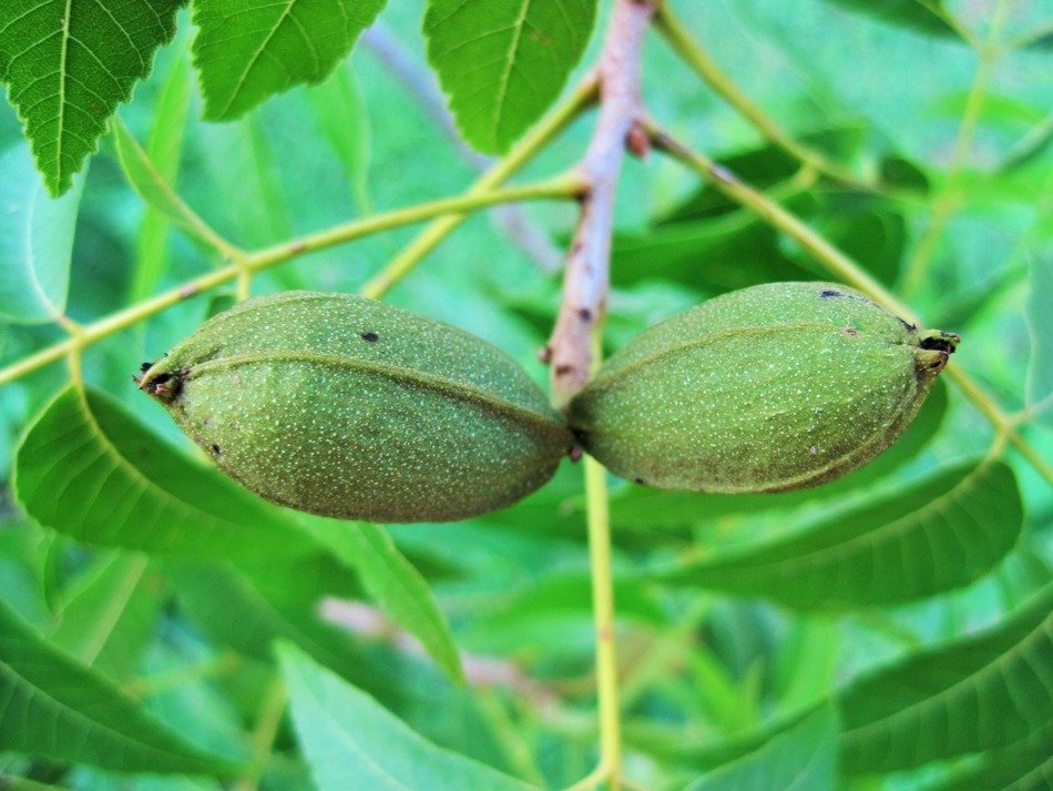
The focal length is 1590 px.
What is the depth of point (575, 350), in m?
0.198
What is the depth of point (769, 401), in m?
0.166
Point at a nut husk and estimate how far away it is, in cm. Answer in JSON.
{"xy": [360, 408], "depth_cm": 16.3}
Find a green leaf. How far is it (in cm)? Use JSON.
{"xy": [879, 545], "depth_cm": 21.8}
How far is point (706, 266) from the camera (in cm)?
26.7
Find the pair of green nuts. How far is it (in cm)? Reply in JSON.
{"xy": [503, 433], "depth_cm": 17.4}
